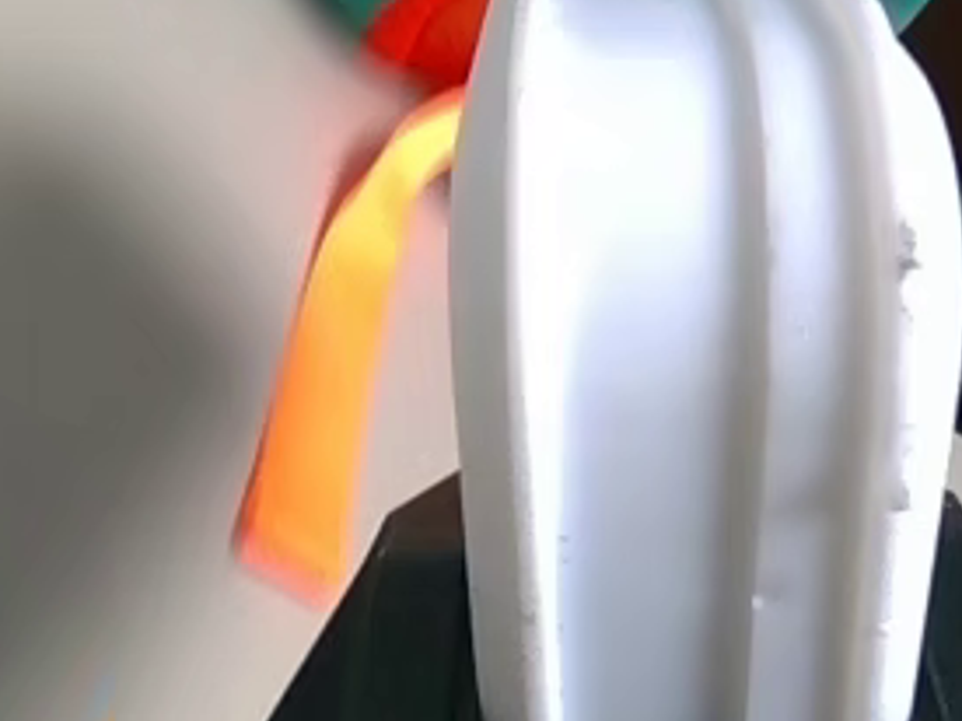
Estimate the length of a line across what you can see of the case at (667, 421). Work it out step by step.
Physical size ≈ 2.8 cm
Opposite edges: (460, 421), (949, 421)
Size in the image = 949 - 460 = 489 px
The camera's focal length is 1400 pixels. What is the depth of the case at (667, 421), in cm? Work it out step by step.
Distance from the camera = focal length * physical size / size in the image = 1400 * 2.8 / 489 = 8.0 cm
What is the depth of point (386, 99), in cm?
48.0
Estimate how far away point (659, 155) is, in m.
0.08
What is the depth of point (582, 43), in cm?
8.2
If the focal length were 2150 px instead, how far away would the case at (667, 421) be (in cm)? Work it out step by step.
Distance from the camera = focal length * physical size / size in the image = 2150 * 2.8 / 489 = 12.3 cm
